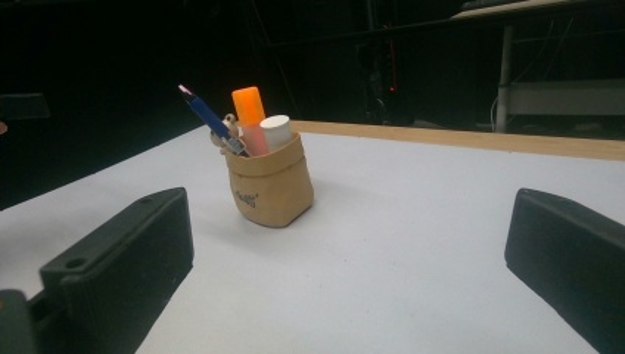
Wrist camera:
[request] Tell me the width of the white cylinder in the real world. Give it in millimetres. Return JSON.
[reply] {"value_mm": 23}
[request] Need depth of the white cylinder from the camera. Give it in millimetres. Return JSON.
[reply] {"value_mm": 280}
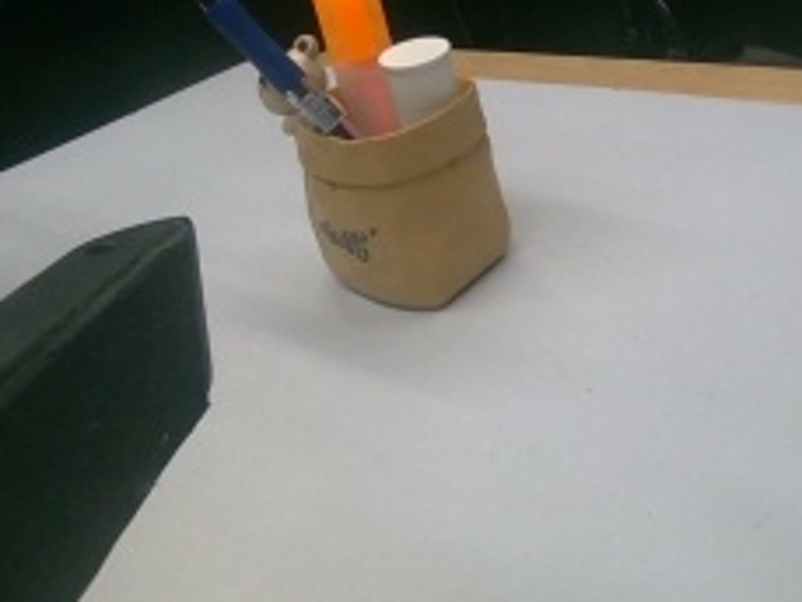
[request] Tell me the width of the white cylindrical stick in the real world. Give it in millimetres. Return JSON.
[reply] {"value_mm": 25}
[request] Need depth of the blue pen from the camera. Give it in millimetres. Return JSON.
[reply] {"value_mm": 271}
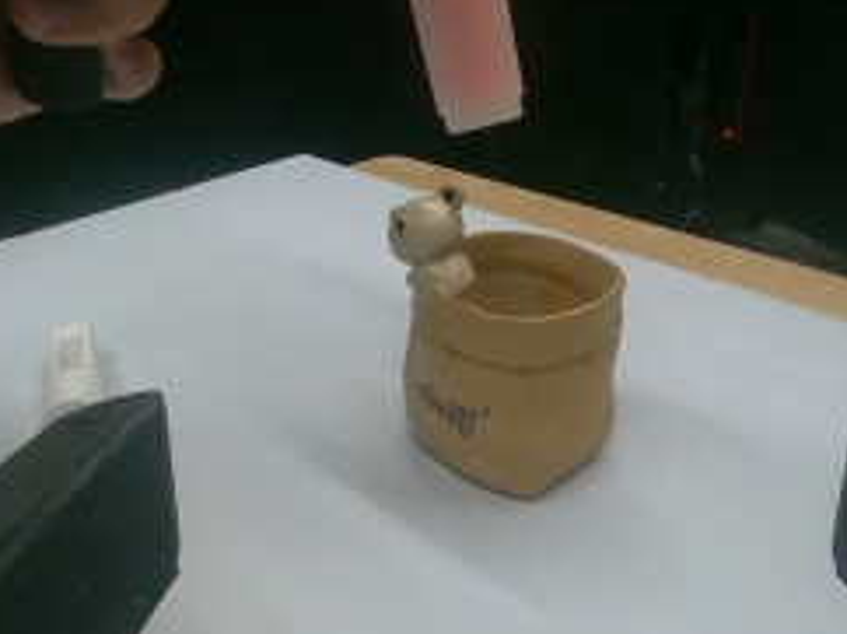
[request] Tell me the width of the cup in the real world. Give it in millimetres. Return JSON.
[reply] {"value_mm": 76}
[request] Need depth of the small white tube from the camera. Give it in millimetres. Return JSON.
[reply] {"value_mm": 338}
